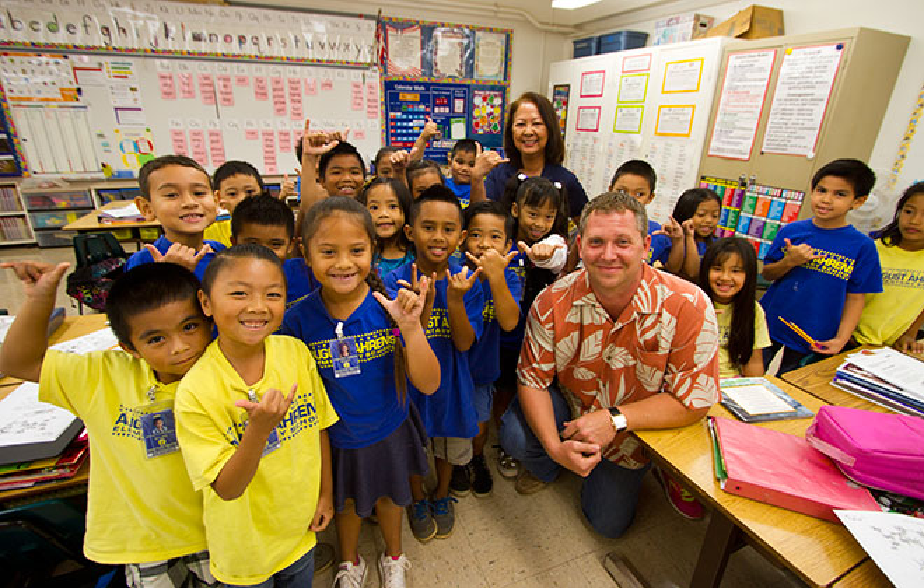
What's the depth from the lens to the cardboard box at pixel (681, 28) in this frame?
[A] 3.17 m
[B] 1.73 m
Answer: A
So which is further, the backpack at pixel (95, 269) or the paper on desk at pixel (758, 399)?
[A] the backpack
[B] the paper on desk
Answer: A
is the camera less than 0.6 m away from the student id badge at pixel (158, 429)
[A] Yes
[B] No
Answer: B
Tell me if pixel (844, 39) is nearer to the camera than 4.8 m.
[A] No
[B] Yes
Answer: B
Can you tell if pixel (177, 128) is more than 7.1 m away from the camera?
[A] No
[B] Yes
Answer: A
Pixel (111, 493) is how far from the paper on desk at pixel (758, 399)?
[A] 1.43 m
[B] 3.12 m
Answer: A
